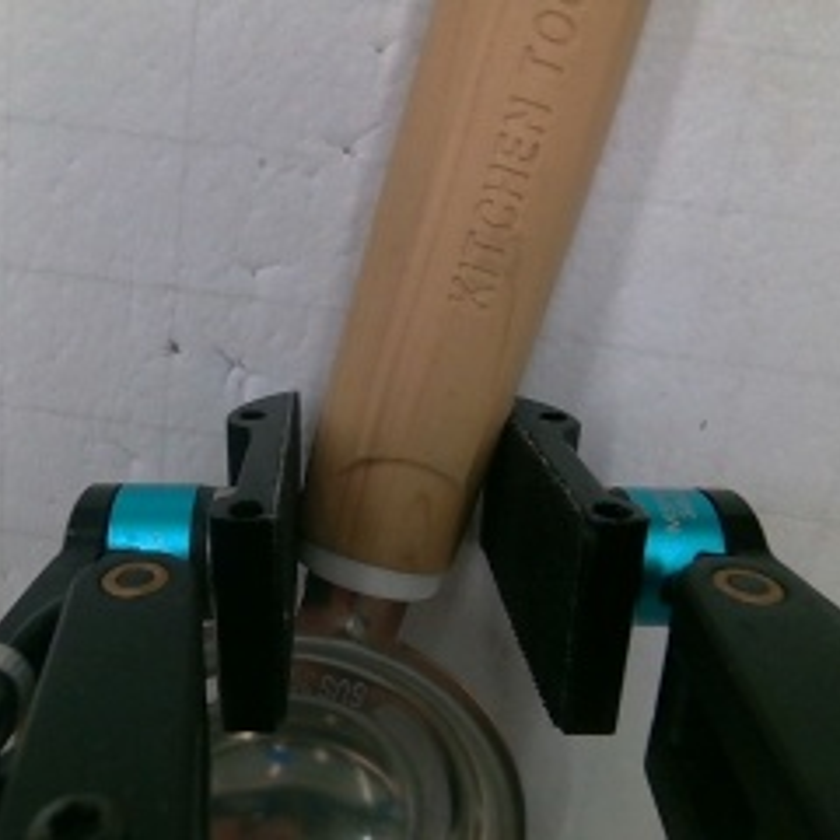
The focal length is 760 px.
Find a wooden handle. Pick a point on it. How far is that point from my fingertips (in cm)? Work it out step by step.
Where the fingertips would meet: pixel (387, 470), depth ≈ 11.4 cm
Wooden handle: pixel (526, 61), depth ≈ 7.2 cm
Ahead = object depth - fingertip depth = 7.2 - 11.4 = -4.2 cm
Right of the fingertips ≈ 1.0 cm
Down from the fingertips ≈ -4.2 cm
Distance = √(ahead² + right² + down²) = √((-4.2)² + 1.0² + (-4.2)²) = 6.0 cm
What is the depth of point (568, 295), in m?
0.10
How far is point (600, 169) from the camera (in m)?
0.10
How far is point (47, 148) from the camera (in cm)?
10.1
